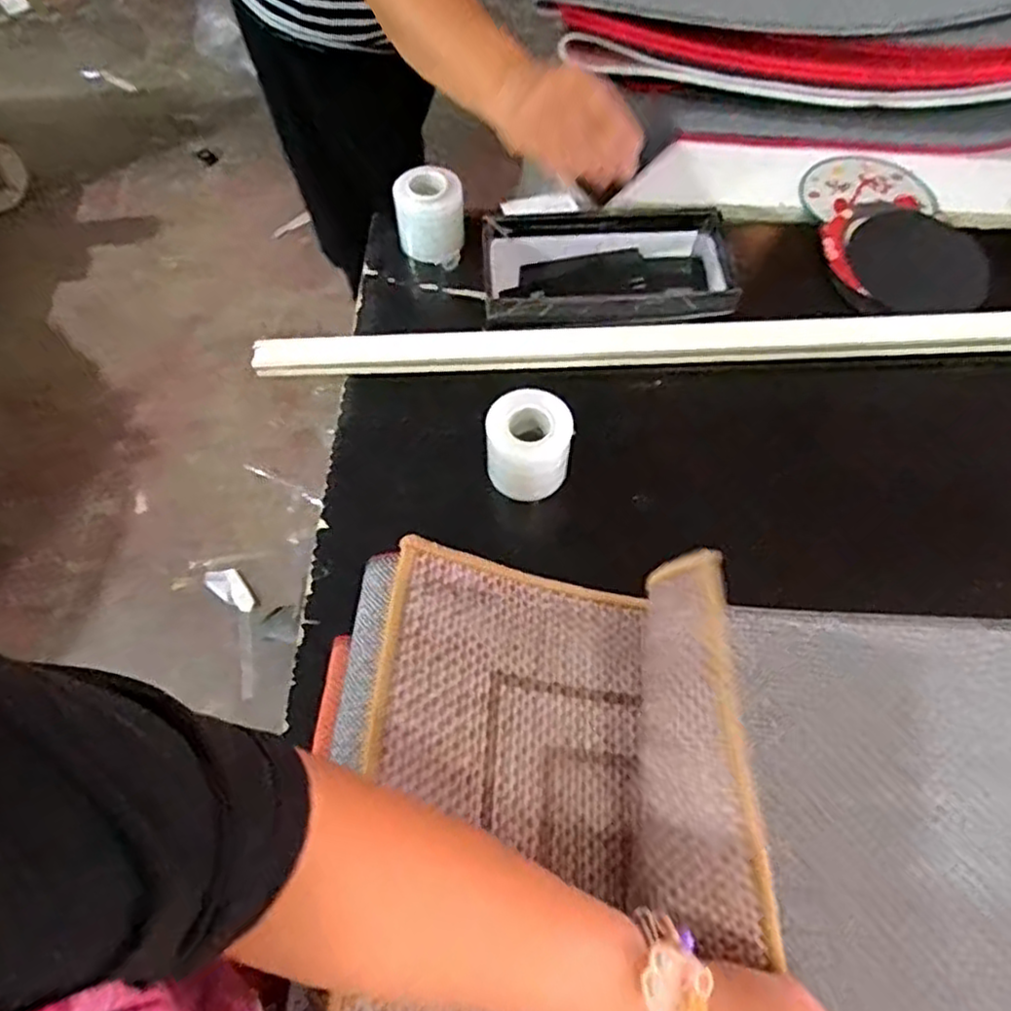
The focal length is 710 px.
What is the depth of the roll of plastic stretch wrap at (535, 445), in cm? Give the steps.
Endpoints: (529, 388), (529, 502)
Actual span ~ 9.0 cm
Span in pixels = 502 - 388 = 114 px
Distance = focal length * actual span / span in pixels = 710 * 9.0 / 114 = 56.1 cm
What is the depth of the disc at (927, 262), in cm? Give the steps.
Endpoints: (849, 262), (988, 262)
Actual span ~ 13.8 cm
Span in pixels = 988 - 849 = 139 px
Distance = focal length * actual span / span in pixels = 710 * 13.8 / 139 = 70.5 cm
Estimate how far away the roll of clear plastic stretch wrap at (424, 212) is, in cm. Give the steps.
Endpoints: (430, 165), (430, 265)
Actual span ~ 9.7 cm
Span in pixels = 265 - 165 = 100 px
Distance = focal length * actual span / span in pixels = 710 * 9.7 / 100 = 68.9 cm
